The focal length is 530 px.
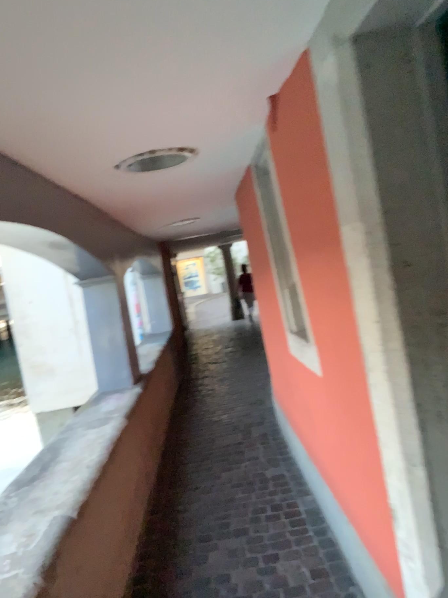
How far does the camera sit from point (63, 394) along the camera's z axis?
3.89 m

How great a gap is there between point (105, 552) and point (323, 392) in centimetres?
115

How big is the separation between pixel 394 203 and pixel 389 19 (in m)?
0.43

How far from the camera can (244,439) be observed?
4.14 meters

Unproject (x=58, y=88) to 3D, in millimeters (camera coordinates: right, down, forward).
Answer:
(-453, -576, 1436)

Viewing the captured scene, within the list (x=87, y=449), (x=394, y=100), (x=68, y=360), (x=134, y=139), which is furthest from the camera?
(x=68, y=360)

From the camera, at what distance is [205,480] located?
3.48m

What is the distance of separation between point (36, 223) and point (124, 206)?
158 centimetres

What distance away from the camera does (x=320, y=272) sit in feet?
6.46

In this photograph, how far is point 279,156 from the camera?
1984 mm

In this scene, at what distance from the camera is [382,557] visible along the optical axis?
1.84 metres

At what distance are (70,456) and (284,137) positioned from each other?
1780 millimetres

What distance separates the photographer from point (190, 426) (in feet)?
15.3

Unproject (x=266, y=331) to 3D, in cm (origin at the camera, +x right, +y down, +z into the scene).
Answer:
(28, 21, 352)

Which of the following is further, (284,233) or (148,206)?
(148,206)

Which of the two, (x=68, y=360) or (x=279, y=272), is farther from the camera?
(x=68, y=360)

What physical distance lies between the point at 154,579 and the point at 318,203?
1.90 meters

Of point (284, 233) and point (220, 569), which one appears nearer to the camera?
point (220, 569)

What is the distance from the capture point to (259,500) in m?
3.07

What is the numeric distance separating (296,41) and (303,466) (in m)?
2.25

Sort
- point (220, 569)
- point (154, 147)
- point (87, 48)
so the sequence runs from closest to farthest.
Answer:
1. point (87, 48)
2. point (154, 147)
3. point (220, 569)

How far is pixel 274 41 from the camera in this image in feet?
4.66

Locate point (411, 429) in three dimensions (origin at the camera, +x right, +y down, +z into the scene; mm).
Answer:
(497, 345, 1412)
